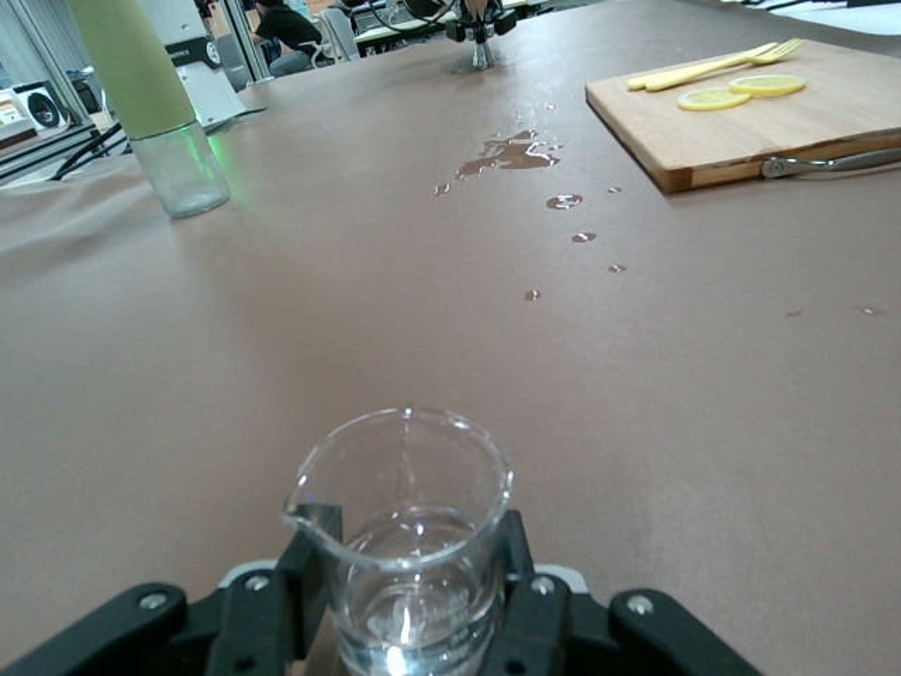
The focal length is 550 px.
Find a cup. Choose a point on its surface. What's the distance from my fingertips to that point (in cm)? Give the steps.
Where the fingertips would meet: at (418, 538), depth ≈ 16.4 cm
Cup: at (417, 479), depth ≈ 17.1 cm
Ahead = object depth - fingertip depth = 17.1 - 16.4 = 0.7 cm
Right of the fingertips ≈ -0.1 cm
Down from the fingertips ≈ -1.6 cm
Distance = sqrt(ahead^2 + right^2 + down^2) = sqrt(0.7^2 + (-0.1)^2 + (-1.6)^2) = 1.7 cm
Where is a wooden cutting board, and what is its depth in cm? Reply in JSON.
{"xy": [846, 113], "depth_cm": 38.1}
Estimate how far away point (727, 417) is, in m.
0.198
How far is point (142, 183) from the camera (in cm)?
75.0
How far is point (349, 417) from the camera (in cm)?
24.3
